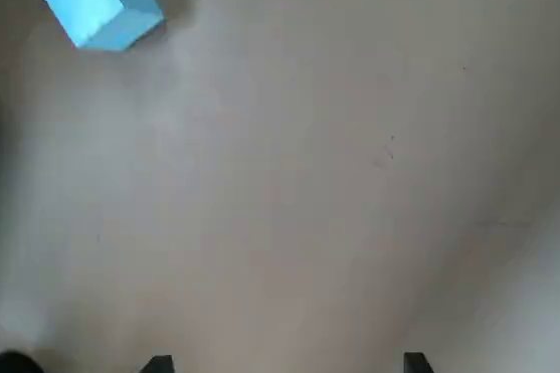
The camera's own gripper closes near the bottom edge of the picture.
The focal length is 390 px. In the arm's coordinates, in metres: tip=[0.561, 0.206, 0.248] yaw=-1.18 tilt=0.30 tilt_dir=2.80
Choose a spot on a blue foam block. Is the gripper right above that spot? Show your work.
Blue foam block: pixel (104, 12)
Where the gripper would land: (356, 193)
Gap right in the image ~ -0.202 m
Gap up in the image ~ 0.159 m
Image right, in the arm's axes = (cos(yaw), sin(yaw)) = (cos(-1.18), sin(-1.18)) = (0.381, -0.925)
Image up, in the arm's axes = (-sin(yaw), cos(yaw)) = (0.925, 0.381)
Move = gap right * image right + gap up * image up = -0.202 * (0.381, -0.925) + 0.159 * (0.925, 0.381) = (0.070, 0.247) m
Goal = tip + move = (0.561, 0.206) + (0.070, 0.247) = (0.631, 0.453) m
Length of the move = sqrt(0.070**2 + 0.247**2) = 0.257 m
Lined up (within 0.02 m)? 0.257 >= 0.02, so no
